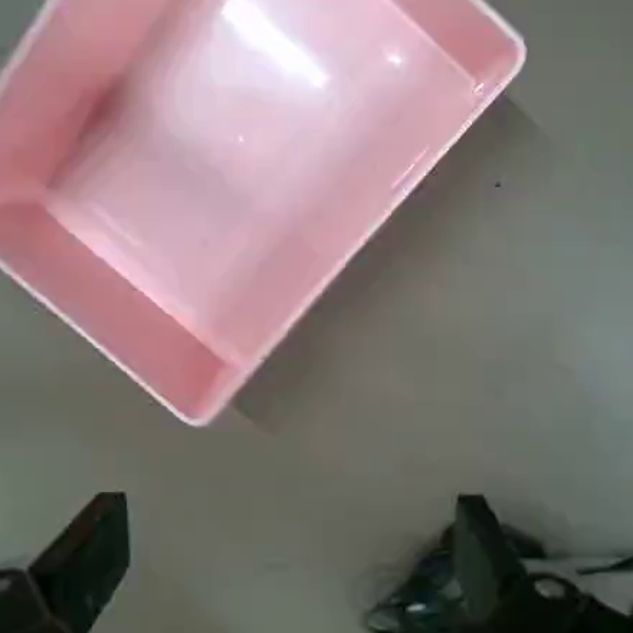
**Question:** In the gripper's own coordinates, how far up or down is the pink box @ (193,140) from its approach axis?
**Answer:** 6.2 inches up

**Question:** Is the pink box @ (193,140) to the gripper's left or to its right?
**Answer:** left

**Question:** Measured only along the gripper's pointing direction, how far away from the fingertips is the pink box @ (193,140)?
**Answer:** 12.0 inches

